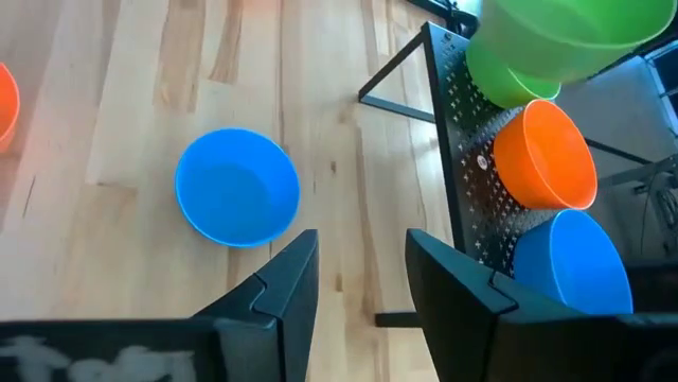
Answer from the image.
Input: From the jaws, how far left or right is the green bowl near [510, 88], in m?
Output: Right by 0.174 metres.
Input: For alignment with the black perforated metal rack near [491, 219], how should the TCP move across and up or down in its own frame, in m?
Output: Right by 0.138 metres / down by 0.086 metres.
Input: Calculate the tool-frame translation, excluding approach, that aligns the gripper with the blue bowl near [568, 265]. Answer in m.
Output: Right by 0.227 metres / down by 0.139 metres.
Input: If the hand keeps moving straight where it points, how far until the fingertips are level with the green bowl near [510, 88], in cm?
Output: 28.5 centimetres.
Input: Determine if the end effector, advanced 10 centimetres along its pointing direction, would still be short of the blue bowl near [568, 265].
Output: Yes.
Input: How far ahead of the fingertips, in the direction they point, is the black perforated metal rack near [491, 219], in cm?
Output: 20.5 centimetres.
